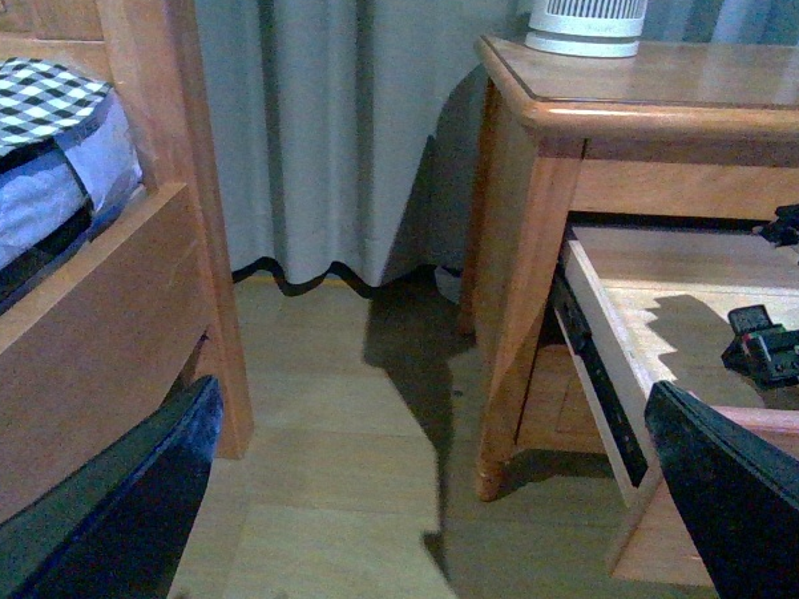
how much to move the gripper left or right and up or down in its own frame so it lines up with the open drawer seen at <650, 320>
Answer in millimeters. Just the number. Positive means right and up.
[+181, -139]
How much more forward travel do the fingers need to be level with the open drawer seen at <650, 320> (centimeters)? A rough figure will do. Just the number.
24
